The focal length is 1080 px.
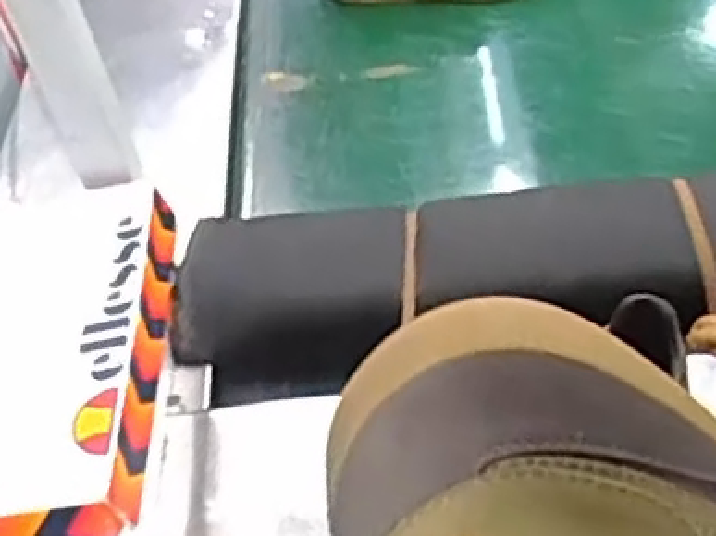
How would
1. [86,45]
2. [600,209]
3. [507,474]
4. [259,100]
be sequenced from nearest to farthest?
[507,474]
[86,45]
[600,209]
[259,100]

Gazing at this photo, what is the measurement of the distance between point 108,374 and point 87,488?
0.293ft

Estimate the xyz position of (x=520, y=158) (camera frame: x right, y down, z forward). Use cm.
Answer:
(16.8, -11.3, 109.7)

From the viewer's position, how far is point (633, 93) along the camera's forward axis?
1.098m

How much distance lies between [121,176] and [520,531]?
2.486ft

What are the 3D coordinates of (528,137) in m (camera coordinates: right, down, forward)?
(0.177, -0.136, 1.107)

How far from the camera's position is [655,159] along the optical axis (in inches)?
42.55

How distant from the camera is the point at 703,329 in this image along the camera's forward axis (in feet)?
2.761

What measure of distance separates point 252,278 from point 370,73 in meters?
0.380

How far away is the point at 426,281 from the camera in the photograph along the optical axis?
88.4cm

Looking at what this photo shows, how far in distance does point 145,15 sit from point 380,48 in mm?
279

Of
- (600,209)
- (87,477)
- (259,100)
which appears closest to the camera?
(87,477)

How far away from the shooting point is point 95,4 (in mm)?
1251

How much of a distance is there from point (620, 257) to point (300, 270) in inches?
10.73

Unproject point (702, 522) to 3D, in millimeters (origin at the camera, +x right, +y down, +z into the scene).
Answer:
(62, 46, 191)

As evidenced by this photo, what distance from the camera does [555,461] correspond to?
0.186 meters

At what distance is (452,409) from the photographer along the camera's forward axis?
206mm

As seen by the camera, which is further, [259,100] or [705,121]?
[259,100]

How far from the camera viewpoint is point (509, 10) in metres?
1.264

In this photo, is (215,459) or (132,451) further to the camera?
(215,459)

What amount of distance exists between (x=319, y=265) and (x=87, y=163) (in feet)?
0.677

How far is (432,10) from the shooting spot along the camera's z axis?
1.267 m
